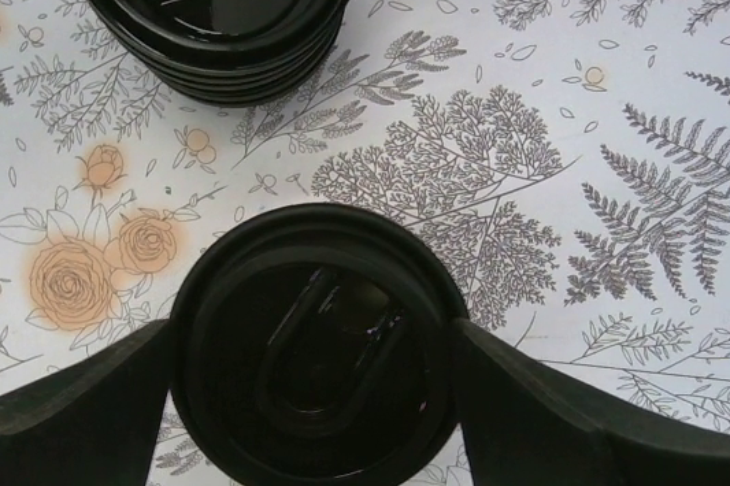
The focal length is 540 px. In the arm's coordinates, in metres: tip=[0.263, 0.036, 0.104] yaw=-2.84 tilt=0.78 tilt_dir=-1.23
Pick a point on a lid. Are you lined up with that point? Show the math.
Lid: pixel (312, 314)
Going straight down, the gripper lands at: (310, 333)
Offset right in the picture ~ 0.001 m
Offset up in the picture ~ 0.007 m
Picture right, in the arm's axes = (cos(yaw), sin(yaw)) = (cos(-2.84), sin(-2.84)) = (-0.955, -0.297)
Picture up, in the arm's axes = (-sin(yaw), cos(yaw)) = (0.297, -0.955)
Move = offset right * picture right + offset up * picture up = 0.001 * (-0.955, -0.297) + 0.007 * (0.297, -0.955) = (0.001, -0.007) m
Target = tip + move = (0.263, 0.036) + (0.001, -0.007) = (0.264, 0.029) m
Distance to move = sqrt(0.001**2 + (-0.007)**2) = 0.007 m
Lined up (within 0.02 m)? 0.007 < 0.02, so yes
